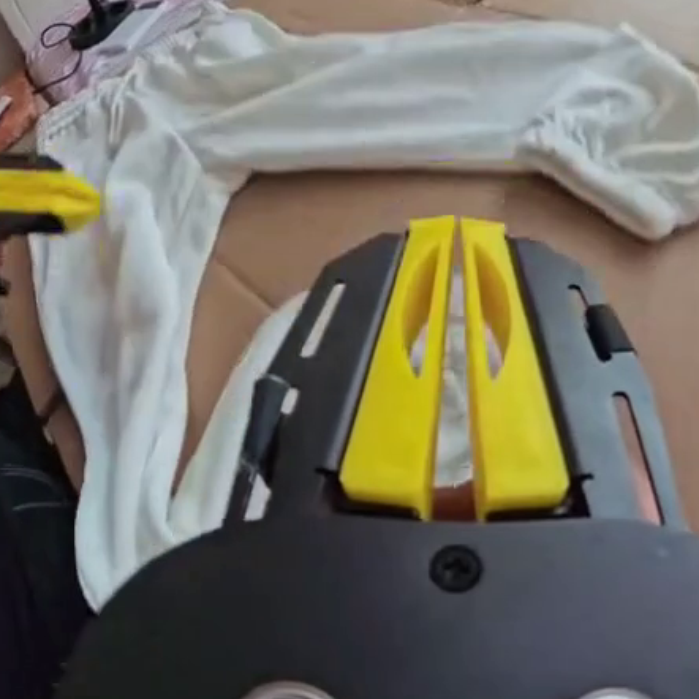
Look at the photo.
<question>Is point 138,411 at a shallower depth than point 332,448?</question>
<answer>no</answer>
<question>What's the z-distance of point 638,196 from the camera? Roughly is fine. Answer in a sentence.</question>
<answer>It's about 297 mm away.</answer>
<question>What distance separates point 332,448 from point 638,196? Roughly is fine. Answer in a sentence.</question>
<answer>That's roughly 355 mm.</answer>
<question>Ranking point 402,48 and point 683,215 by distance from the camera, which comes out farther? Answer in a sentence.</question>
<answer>Point 402,48 is the more distant one.</answer>
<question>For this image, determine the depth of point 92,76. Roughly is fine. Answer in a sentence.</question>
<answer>That's 730 mm.</answer>
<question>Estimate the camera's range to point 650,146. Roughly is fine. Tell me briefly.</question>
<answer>Depth: 299 mm.</answer>
